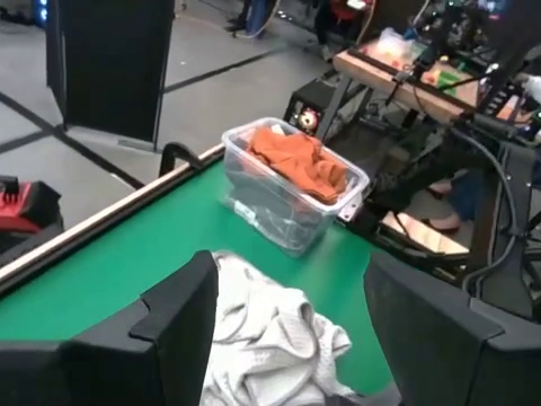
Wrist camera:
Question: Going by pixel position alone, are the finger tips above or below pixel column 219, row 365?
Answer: Above

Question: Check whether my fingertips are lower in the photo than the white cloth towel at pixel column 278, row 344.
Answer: No

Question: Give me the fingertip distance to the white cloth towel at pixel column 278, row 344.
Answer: About 384 mm

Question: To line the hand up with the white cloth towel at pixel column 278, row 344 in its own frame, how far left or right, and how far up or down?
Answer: Right 18 mm, down 266 mm

